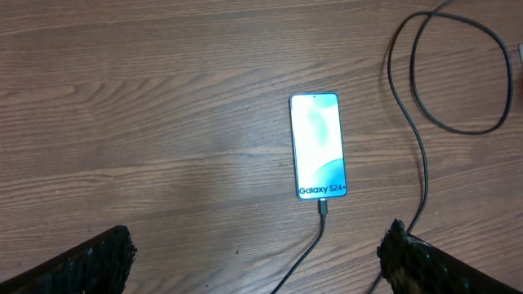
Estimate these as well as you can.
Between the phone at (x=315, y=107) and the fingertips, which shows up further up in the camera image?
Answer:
In the camera image, the phone at (x=315, y=107) appears further up.
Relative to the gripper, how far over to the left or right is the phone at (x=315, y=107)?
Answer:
Estimate: 80 mm to the right.
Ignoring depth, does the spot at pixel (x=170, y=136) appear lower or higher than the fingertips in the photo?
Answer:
The spot at pixel (x=170, y=136) is higher in the photo.
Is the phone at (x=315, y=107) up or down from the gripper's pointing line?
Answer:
It's down in the gripper's frame.
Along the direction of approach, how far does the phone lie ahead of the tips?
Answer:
It's 317 mm.
